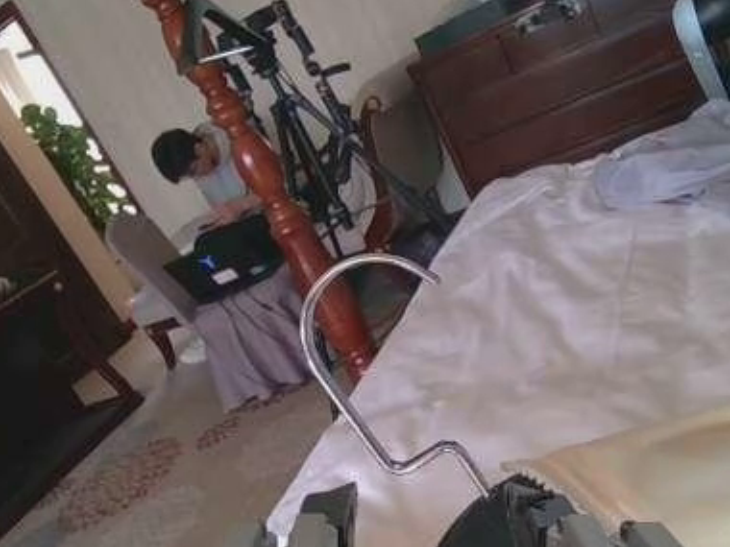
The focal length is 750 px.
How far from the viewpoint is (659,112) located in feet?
9.645

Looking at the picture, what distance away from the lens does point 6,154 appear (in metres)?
5.044

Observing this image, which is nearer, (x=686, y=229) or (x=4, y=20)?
(x=686, y=229)

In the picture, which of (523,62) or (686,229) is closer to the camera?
(686,229)

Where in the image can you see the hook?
(306, 332)

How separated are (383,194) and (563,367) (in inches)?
95.15

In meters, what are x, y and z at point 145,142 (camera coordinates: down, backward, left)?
(-0.747, -4.480, 1.263)

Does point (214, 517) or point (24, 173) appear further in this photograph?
point (24, 173)

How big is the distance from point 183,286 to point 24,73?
2.473 metres

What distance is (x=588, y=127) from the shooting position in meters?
3.056

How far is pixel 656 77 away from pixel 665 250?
2099 millimetres

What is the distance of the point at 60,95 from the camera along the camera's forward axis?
467.8 cm

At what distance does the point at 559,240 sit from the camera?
1.277 meters

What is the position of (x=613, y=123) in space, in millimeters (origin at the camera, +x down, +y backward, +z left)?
(-596, -3016, -996)

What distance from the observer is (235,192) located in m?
3.461

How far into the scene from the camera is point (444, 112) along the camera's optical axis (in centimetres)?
323.6

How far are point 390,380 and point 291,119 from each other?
1306 millimetres

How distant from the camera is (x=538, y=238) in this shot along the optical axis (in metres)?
1.338
